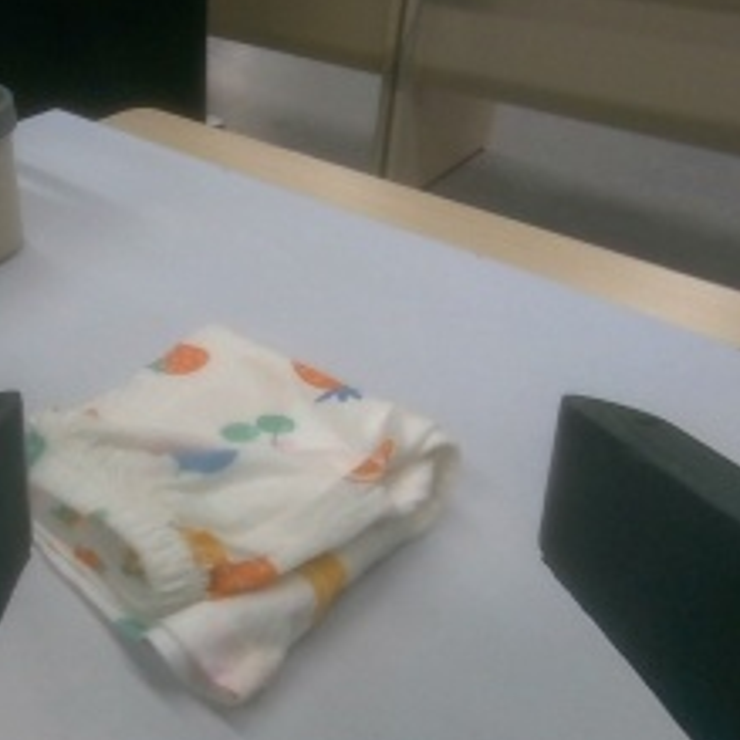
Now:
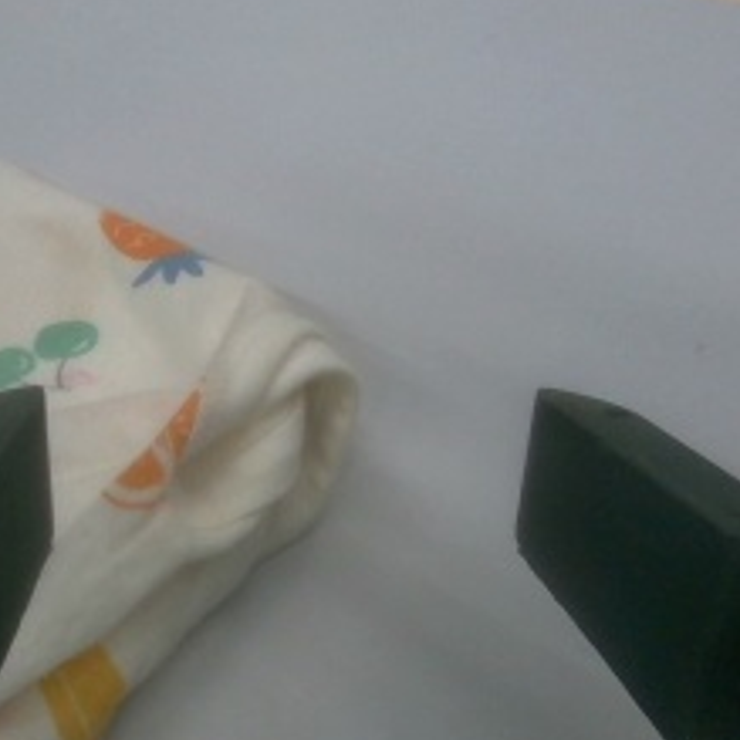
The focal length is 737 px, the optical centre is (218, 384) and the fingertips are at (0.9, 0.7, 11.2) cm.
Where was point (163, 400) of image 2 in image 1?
[352, 453]
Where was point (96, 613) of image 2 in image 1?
[346, 528]
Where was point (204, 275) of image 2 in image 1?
[363, 399]
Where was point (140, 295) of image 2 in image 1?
[321, 407]
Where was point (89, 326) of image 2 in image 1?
[289, 419]
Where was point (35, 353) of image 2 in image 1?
[257, 427]
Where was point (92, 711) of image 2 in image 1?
[331, 587]
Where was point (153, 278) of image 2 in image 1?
[330, 398]
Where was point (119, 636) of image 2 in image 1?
[349, 549]
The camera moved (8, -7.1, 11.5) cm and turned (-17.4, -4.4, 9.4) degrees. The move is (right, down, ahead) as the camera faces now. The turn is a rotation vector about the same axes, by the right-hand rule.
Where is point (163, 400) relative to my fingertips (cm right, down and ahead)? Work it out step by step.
In image 1: (352, 453)
Lens distortion: small
Corrected for the turn = (352, 453) rotated by (17.4, 4.4, -9.4) degrees = (406, 198)
Parallax in x = 406 − 163 = 243 px
Pixels from centre = 406 − 218 = 188 px
Depth = (focal length × move right − pixels from centre × move ahead) / parallax = (737 × 8 − 188 × 11.5) / 243 = (5896 − 2162) / 243 = 3734 / 243 = 15.4 cm
Right of the camera = (x − centre x) × depth / focal length = (163 − 218) × 15.4 / 737 = -1.1 cm
Down from the camera = (y − centre y) × depth / focal length = (400 − 384) × 15.4 / 737 = 0.3 cm
Offset = (right, down, depth) − fingertips = (-1.1, 0.3, 15.4) − (0.9, 0.7, 11.2) = (-2.0, -0.4, 4.2) cm
Between the fingers? no
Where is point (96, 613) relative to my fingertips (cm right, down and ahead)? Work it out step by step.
In image 1: (346, 528)
Lens distortion: small
Corrected for the turn = (346, 528) rotated by (17.4, 4.4, -9.4) degrees = (408, 276)
Parallax in y = 276 − 613 = -337 px
Pixels from centre = 276 − 384 = -108 px
Depth = (focal length × move down − pixels from centre × move ahead) / parallax = (737 × (-7.1) − (-108) × 11.5) / (-337) = (-5232.7 − (-1242)) / (-337) = -3990.7 / (-337) = 11.8 cm
Right of the camera = (x − centre x) × depth / focal length = (96 − 218) × 11.8 / 737 = -2.0 cm
Down from the camera = (y − centre y) × depth / focal length = (613 − 384) × 11.8 / 737 = 3.7 cm
Offset = (right, down, depth) − fingertips = (-2.0, 3.7, 11.8) − (0.9, 0.7, 11.2) = (-2.9, 3.0, 0.6) cm
Between the fingers? no
